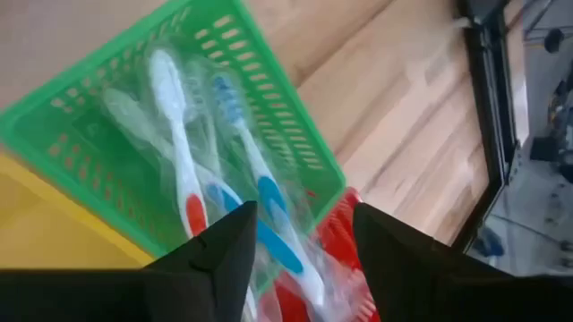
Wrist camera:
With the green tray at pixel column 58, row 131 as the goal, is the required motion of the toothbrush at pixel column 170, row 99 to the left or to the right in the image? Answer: Left.
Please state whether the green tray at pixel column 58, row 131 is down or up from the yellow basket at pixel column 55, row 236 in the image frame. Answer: Up.
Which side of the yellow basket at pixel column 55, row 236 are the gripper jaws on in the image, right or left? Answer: Right.
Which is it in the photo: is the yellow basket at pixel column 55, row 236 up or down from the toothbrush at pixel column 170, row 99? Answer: Down.
